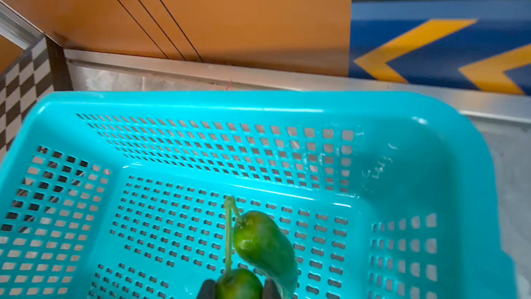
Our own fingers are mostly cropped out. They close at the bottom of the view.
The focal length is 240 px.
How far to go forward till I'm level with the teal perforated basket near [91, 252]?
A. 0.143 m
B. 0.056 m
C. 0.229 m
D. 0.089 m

A

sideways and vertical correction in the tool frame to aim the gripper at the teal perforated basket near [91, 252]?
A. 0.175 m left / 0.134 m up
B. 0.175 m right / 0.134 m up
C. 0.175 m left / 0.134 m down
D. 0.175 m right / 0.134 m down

C

